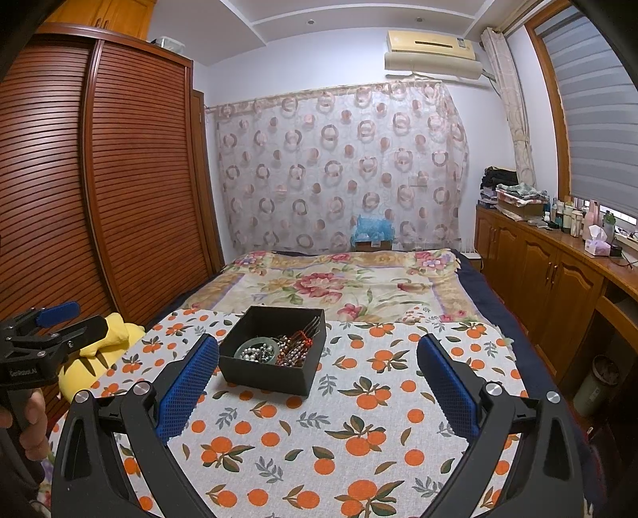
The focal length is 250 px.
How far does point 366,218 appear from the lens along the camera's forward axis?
2.141 m

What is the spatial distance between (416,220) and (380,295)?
1.244 meters

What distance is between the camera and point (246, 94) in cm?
188.2

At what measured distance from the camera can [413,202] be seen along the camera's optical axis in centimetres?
199.5

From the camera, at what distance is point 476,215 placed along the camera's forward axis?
190.3 centimetres

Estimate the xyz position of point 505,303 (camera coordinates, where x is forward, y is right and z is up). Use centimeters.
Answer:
(141.7, 138.1, -25.6)

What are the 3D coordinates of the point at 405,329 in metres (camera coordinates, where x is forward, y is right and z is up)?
(0.388, 0.148, -0.103)

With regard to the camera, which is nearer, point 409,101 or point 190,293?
point 190,293

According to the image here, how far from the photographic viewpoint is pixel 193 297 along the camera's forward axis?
1.067 m

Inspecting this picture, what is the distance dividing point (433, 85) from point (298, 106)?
1.244 m

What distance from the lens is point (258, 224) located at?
7.646 feet

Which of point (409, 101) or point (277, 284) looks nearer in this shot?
point (277, 284)

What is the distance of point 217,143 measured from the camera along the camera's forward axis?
81.67 inches

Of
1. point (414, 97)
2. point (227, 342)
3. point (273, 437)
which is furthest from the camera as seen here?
point (414, 97)

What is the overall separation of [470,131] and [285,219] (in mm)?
1946

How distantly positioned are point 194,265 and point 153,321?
47.8 centimetres

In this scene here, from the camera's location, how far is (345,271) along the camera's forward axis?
1.374 m
